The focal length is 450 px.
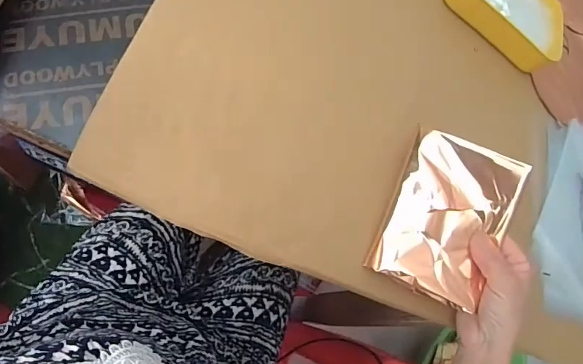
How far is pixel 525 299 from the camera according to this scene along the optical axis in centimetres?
36.2

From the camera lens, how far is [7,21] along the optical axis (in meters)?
0.34

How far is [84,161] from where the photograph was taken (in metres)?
0.34

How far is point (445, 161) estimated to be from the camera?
1.285 ft

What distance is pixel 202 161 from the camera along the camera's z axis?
370 millimetres

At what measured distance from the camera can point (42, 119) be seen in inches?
13.32

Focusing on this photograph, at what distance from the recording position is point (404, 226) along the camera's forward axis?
0.40m
